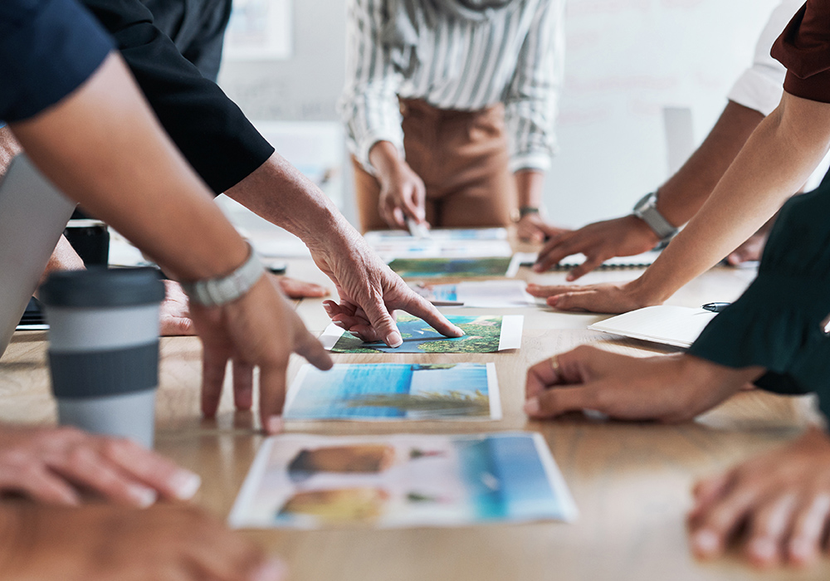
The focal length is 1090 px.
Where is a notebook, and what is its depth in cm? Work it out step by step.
Pixel: (604, 266)
Edge pixels: (521, 261), (659, 255)
Size in pixels = sqrt((659 - 521)^2 + (261 - 255)^2) = 138 px
True size: about 22.7 cm
Depth = focal length * true size / size in pixels = 1090 * 22.7 / 138 = 179.3 cm
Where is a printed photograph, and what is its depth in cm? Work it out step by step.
Pixel: (402, 482)
Edge pixels: (242, 487), (561, 477)
Size in pixels = sqrt((561 - 242)^2 + (487 - 477)^2) = 319 px
True size: about 22.8 cm
Depth = focal length * true size / size in pixels = 1090 * 22.8 / 319 = 77.9 cm
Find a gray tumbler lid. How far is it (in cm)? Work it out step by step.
Pixel: (103, 288)
Edge pixels: (41, 290), (163, 285)
Size in pixels = sqrt((163 - 41)^2 + (290 - 285)^2) = 122 px
True size: about 8.5 cm
Depth = focal length * true size / size in pixels = 1090 * 8.5 / 122 = 75.9 cm
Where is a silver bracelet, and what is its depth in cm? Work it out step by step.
Pixel: (226, 284)
Edge pixels: (190, 300), (262, 267)
Size in pixels = sqrt((262 - 190)^2 + (300 - 267)^2) = 79 px
True size: about 6.3 cm
Depth = focal length * true size / size in pixels = 1090 * 6.3 / 79 = 86.9 cm
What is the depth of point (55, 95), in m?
0.755
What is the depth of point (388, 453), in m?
0.832
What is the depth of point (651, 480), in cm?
78.7
